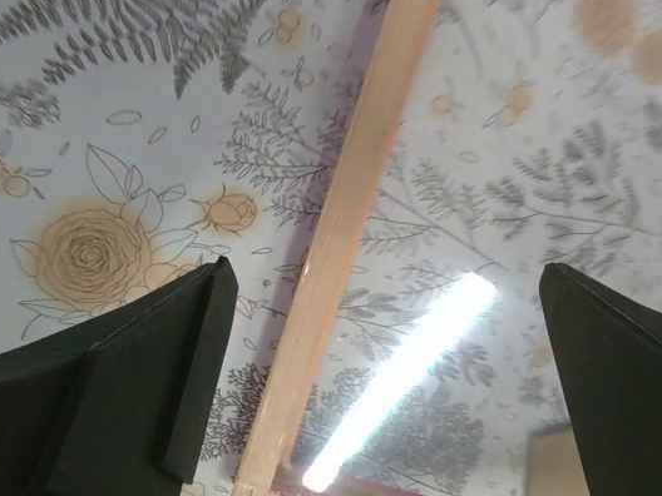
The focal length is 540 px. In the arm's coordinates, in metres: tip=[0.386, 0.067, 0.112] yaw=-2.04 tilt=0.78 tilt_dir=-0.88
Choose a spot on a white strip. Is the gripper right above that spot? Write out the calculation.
White strip: pixel (457, 308)
Spot straight below the gripper: (307, 208)
Offset right in the image ≈ 0.076 m
Offset up in the image ≈ -0.058 m
Image right, in the arm's axes = (cos(yaw), sin(yaw)) = (cos(-2.04), sin(-2.04)) = (-0.452, -0.892)
Image up, in the arm's axes = (-sin(yaw), cos(yaw)) = (0.892, -0.452)
Move = offset right × image right + offset up × image up = 0.076 × (-0.452, -0.892) + (-0.058) × (0.892, -0.452) = (-0.086, -0.042) m
Goal = tip + move = (0.386, 0.067) + (-0.086, -0.042) = (0.300, 0.025) m
Distance to move = √((-0.086)² + (-0.042)²) = 0.096 m
Lined up (within 0.02 m)? 0.096 ≥ 0.02, so no
